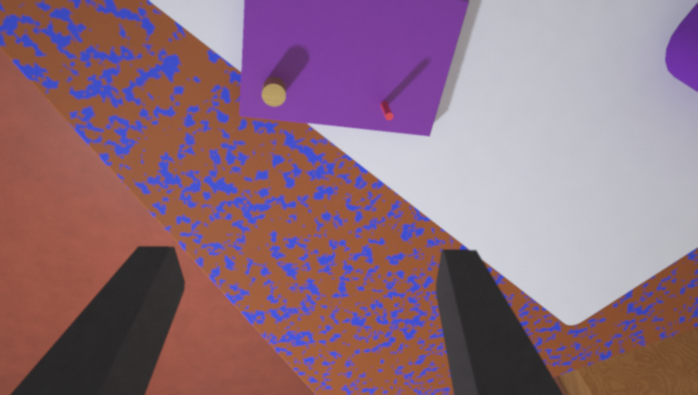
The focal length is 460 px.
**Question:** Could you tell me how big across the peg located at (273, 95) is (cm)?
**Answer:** 1.3

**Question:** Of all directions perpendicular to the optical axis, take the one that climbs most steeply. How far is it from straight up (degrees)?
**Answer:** 55

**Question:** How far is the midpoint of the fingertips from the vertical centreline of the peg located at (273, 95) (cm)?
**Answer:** 2.2

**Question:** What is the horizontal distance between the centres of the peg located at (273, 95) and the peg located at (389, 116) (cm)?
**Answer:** 6.4

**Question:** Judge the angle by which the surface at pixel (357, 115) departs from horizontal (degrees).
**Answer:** 0

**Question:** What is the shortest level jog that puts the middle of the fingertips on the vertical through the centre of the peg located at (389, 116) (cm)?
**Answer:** 5.7

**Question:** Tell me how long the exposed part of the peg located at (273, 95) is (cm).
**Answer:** 1.1

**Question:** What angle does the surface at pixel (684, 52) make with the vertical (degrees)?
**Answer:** 0

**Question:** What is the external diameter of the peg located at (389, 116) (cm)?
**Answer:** 0.5

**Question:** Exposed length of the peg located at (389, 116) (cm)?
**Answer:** 1.7

